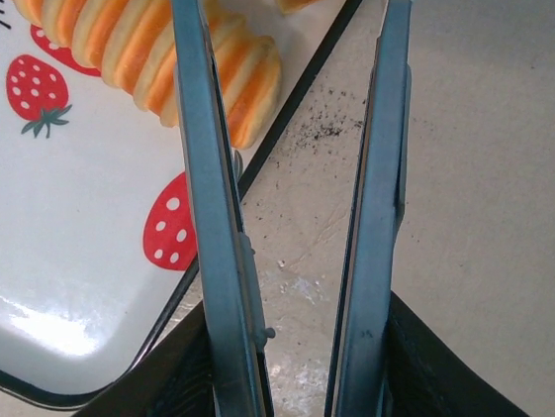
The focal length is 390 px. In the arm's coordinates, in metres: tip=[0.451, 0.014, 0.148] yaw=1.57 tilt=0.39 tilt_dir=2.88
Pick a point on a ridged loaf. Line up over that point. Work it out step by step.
Ridged loaf: at (126, 31)
Spot straight below the gripper: (276, 208)
Error right in the image ≈ -0.068 m
Error up in the image ≈ 0.090 m
Image right, in the arm's axes = (cos(yaw), sin(yaw)) = (cos(1.57), sin(1.57)) = (0.001, 1.000)
Image up, in the arm's axes = (-sin(yaw), cos(yaw)) = (-1.000, 0.001)
Move = error right × image right + error up × image up = -0.068 × (0.001, 1.000) + 0.090 × (-1.000, 0.001) = (-0.090, -0.068) m
Goal = tip + move = (0.451, 0.014) + (-0.090, -0.068) = (0.361, -0.054) m
Distance to move = √((-0.090)² + (-0.068)²) = 0.113 m
Already lined up (within 0.02 m)? 0.113 ≥ 0.02, so no
